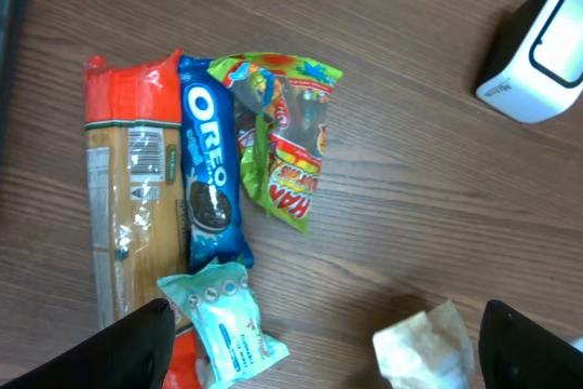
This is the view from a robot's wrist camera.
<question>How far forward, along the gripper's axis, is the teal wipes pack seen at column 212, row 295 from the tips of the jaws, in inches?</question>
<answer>6.1</answer>
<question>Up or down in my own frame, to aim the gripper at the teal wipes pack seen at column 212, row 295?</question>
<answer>down</answer>
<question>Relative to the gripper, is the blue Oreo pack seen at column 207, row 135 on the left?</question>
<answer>yep</answer>
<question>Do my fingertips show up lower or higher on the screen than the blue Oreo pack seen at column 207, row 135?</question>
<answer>lower</answer>
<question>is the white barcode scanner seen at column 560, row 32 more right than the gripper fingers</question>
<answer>yep</answer>
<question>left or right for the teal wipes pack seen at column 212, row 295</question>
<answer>left</answer>
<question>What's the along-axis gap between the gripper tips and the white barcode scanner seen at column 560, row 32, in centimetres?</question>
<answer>31.6</answer>
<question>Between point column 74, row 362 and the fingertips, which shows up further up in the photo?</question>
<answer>the fingertips</answer>
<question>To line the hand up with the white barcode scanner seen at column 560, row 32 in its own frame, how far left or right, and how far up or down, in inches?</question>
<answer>right: 9.4 / up: 2.6</answer>
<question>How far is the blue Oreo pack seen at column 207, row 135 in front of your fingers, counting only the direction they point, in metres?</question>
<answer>0.223</answer>
